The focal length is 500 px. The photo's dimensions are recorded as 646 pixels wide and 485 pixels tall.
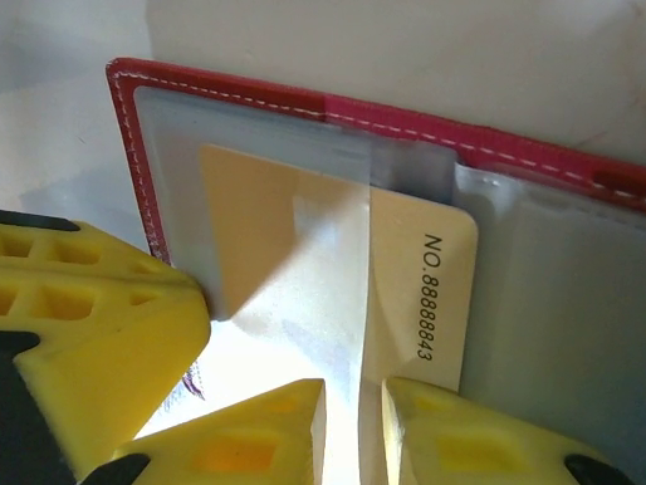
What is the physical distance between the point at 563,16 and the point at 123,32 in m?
0.10

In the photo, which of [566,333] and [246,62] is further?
[246,62]

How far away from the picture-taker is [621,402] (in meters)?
0.07

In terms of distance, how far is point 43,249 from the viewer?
0.11 metres

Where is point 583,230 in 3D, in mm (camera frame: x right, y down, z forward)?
(33, -1, 60)

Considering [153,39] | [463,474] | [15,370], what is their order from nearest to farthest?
[463,474] < [15,370] < [153,39]

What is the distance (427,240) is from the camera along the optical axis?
0.241ft

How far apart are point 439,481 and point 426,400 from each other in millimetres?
23

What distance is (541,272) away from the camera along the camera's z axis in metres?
0.07

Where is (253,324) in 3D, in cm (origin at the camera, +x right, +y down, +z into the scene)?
(-1.5, 1.8, 11.2)

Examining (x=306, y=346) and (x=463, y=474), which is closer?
(x=463, y=474)

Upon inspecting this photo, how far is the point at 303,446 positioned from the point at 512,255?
0.127 ft

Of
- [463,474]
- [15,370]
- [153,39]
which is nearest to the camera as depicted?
[463,474]

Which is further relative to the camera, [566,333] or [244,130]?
[244,130]

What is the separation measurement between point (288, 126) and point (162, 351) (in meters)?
0.06

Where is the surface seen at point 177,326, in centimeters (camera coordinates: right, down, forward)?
(-3.2, 1.8, 11.0)

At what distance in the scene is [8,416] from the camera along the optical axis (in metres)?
0.09

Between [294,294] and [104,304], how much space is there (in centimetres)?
3.9

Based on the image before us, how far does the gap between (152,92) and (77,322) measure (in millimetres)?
49

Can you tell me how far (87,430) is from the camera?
96 mm

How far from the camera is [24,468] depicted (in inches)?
3.73

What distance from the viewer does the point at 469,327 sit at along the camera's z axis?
7.7 centimetres

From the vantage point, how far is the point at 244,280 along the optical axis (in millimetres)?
106
